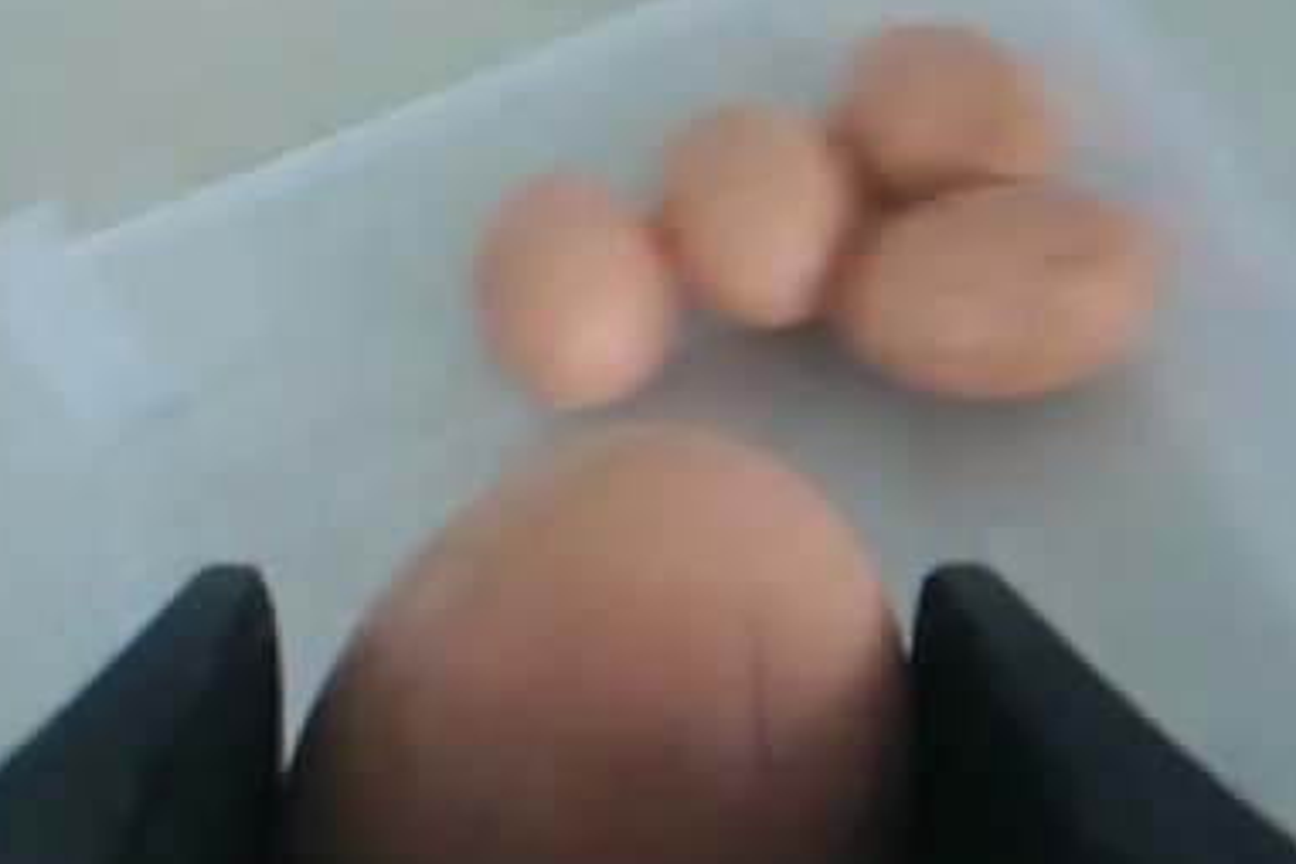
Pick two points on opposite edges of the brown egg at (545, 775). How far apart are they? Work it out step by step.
Physical size: about 3.9 cm
Edge pixels: (294, 775), (906, 775)
Size in the image = 906 - 294 = 612 px
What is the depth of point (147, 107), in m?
0.529
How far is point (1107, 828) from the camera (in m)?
0.084
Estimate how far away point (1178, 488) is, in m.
0.326
